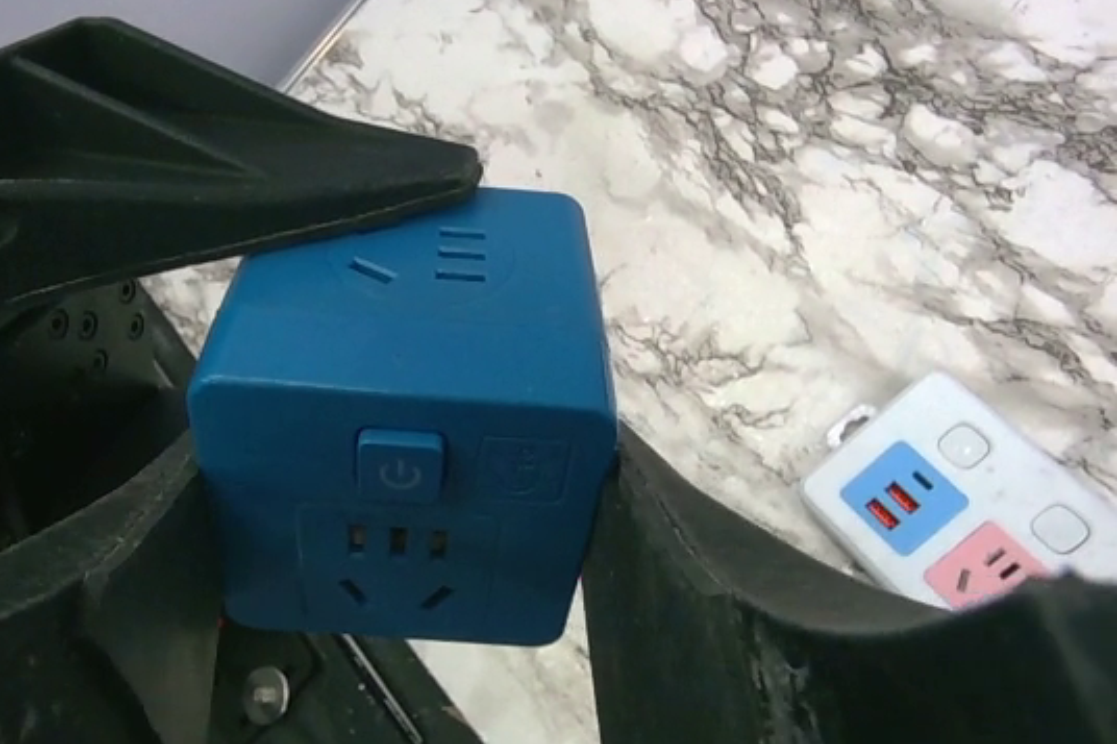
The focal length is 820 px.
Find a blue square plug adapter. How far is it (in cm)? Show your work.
Pixel: (401, 399)
Edges: (201, 465), (613, 401)
Size in pixels = √((613 - 201)² + (465 - 401)²) = 417 px
Real size ≈ 5.7 cm
Distance = focal length · real size / size in pixels = 820 · 5.7 / 417 = 11.2 cm
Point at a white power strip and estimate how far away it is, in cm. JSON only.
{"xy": [953, 509], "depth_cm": 31.4}
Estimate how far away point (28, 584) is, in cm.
7.2
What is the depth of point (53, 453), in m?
0.166
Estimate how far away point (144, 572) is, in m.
0.082
